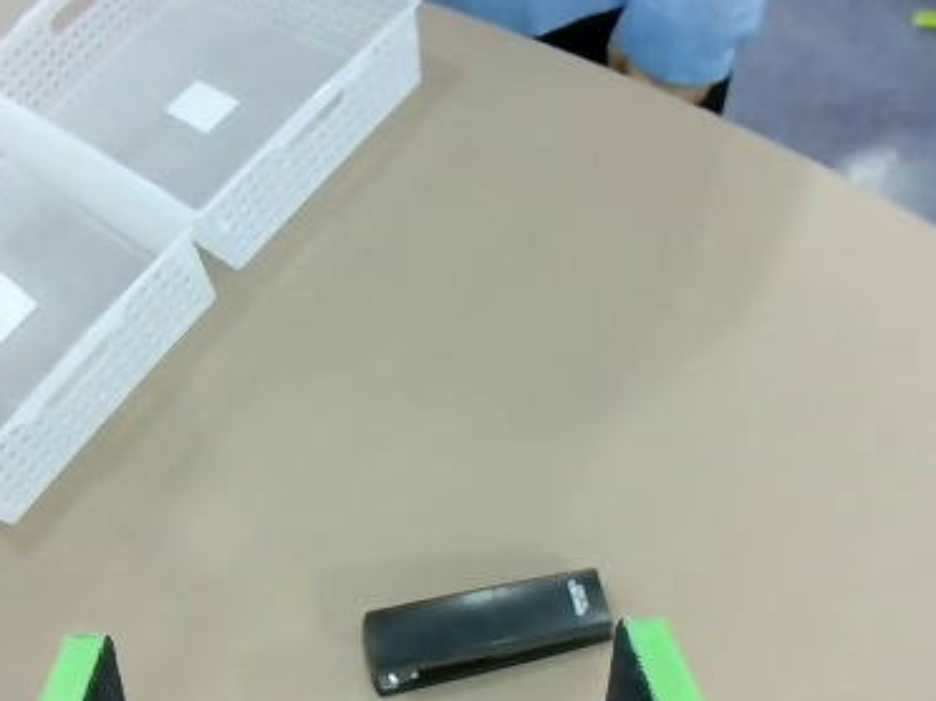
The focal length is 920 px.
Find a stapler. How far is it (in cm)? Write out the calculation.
Location: (493, 629)
Edges: (364, 656), (606, 608)
Apparent size = √((606 - 364)² + (656 - 608)²) = 247 px
Physical size ≈ 11.3 cm
Depth = focal length × physical size / apparent size = 920 × 11.3 / 247 = 42.1 cm
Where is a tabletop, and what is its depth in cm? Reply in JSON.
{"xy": [679, 346], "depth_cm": 48.5}
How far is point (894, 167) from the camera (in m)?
1.554
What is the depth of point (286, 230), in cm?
58.5
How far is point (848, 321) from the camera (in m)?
0.466
